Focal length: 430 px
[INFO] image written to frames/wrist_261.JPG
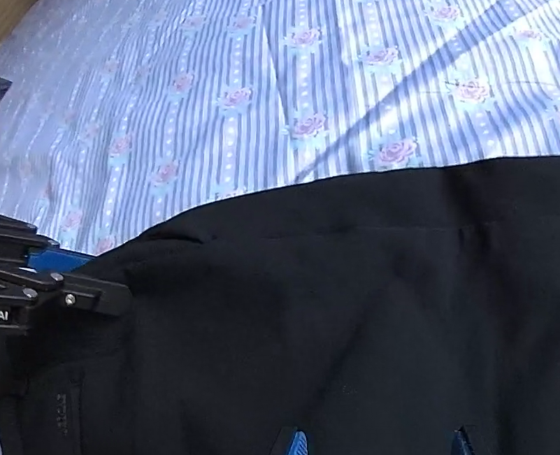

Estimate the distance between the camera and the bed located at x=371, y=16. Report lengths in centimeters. I'd say 27.0 cm.
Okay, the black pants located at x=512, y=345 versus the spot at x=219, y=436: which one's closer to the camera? The black pants located at x=512, y=345, I think.
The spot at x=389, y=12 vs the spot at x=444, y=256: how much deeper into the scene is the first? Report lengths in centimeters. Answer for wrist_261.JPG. 9.3 cm.
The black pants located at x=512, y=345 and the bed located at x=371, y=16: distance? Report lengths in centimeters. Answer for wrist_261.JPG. The distance is about 23.4 cm.
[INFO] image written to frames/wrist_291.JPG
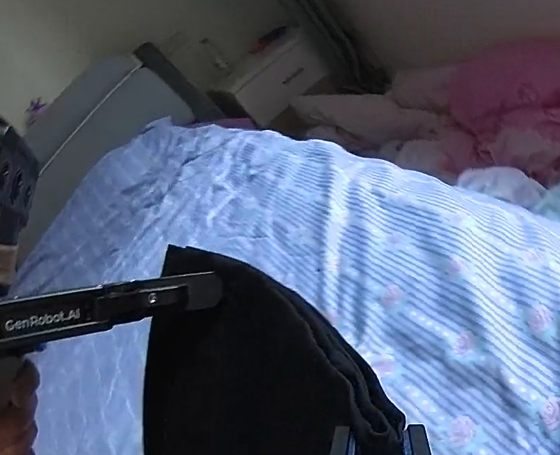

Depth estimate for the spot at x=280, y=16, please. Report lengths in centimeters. 181.6 cm, roughly.
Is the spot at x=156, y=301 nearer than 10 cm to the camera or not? nope
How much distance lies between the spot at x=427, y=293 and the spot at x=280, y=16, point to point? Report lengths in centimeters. Roughly 181.3 cm.
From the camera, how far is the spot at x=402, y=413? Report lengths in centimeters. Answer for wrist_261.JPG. Around 15.2 cm.
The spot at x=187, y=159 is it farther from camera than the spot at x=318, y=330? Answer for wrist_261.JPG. yep
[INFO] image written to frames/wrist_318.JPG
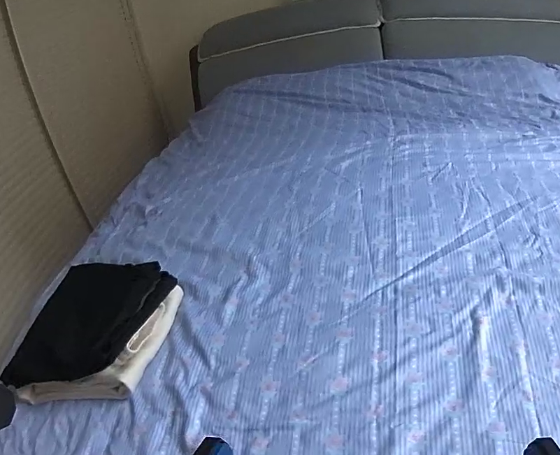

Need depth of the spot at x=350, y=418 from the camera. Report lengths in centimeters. I'd say 51.0 cm.
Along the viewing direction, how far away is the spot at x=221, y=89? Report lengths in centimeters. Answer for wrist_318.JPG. 198.5 cm or so.
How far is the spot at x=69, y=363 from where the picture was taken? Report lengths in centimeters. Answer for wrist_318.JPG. Its depth is about 64.4 cm.
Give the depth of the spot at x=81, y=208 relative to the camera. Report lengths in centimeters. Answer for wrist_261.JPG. Estimated at 29.6 cm.
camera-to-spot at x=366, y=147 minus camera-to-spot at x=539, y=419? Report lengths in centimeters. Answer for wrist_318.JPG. 72.4 cm farther.
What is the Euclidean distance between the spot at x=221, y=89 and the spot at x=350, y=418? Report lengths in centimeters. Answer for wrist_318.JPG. About 177.6 cm.
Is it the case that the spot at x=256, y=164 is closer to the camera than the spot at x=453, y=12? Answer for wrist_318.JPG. yep
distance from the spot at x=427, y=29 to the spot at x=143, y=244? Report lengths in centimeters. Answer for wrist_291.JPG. Roughly 104.9 cm in a straight line.
